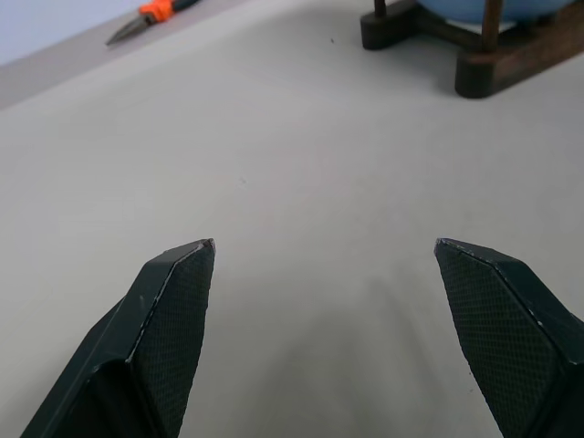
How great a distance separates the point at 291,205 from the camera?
160mm

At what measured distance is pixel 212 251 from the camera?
0.330 ft

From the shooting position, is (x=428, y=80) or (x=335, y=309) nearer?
(x=335, y=309)

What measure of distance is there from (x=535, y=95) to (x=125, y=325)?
0.21 metres

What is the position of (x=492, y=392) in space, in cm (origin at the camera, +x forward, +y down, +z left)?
(7.4, 3.6, -4.2)

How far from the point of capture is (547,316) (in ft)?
0.20

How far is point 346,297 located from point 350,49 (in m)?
0.21

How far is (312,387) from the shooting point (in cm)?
10.3

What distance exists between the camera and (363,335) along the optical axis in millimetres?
111

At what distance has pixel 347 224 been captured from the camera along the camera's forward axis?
0.476 ft

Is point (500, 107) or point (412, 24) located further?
point (412, 24)

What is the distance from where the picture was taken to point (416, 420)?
0.09 metres

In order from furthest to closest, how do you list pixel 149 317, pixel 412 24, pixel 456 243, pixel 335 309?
pixel 412 24, pixel 335 309, pixel 456 243, pixel 149 317

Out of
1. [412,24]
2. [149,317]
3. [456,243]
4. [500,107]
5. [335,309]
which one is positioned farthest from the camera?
[412,24]

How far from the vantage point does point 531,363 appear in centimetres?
6.2

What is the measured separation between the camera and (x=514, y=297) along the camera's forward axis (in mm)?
67

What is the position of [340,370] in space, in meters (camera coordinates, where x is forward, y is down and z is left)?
(0.105, 0.044, -0.014)

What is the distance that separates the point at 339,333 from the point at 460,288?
40mm

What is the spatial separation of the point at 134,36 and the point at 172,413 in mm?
474

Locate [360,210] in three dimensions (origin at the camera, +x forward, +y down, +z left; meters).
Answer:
(0.149, -0.004, -0.028)

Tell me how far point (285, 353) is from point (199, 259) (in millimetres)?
42

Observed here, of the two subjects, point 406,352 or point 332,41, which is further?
point 332,41
